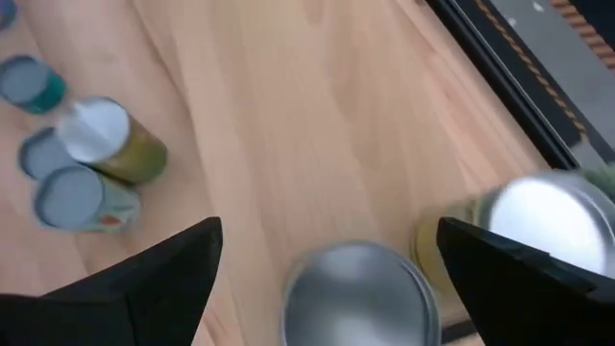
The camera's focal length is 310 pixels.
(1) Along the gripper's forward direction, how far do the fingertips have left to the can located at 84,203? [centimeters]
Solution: approx. 17 centimeters
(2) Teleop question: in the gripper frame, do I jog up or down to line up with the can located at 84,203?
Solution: down
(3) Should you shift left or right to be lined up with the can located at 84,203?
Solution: left
